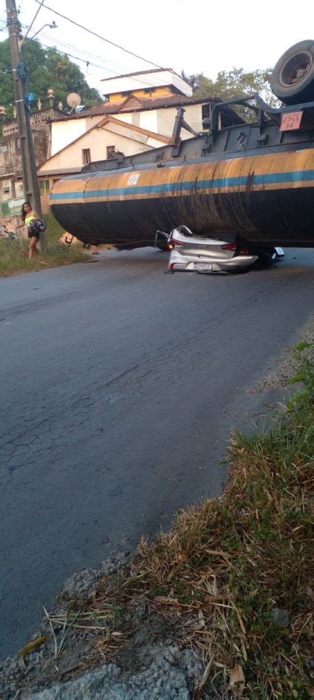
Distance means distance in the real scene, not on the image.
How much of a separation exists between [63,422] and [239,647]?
2.38 metres

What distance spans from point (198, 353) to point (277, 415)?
2.04 metres

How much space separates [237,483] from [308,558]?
654 mm

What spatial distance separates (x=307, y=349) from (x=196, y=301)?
2.74 meters

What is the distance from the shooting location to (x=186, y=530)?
2.57 m

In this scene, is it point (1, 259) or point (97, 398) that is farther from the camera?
point (1, 259)

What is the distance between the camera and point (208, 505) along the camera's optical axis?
275 cm

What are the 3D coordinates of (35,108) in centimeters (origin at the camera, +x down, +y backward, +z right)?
(-1955, -4828, -982)

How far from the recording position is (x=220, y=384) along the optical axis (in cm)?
484

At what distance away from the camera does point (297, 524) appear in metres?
2.54

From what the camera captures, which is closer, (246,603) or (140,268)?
(246,603)

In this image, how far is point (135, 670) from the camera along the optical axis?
194 centimetres

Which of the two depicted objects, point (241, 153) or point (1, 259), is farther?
point (1, 259)

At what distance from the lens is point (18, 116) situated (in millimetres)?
14734

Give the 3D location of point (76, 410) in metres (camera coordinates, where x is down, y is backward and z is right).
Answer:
(0.44, -4.30, -0.58)

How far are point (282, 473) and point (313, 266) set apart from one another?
28.7 ft

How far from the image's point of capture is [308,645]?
198 cm

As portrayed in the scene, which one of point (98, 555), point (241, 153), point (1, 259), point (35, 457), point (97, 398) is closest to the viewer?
point (98, 555)

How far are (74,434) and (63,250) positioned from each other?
445 inches

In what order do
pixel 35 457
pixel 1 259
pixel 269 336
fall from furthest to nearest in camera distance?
pixel 1 259, pixel 269 336, pixel 35 457

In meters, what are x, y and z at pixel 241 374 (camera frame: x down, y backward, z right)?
(0.21, -5.07, 0.72)

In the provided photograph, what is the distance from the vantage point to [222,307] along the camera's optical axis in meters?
7.59

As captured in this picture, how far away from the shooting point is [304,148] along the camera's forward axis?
9.22 m
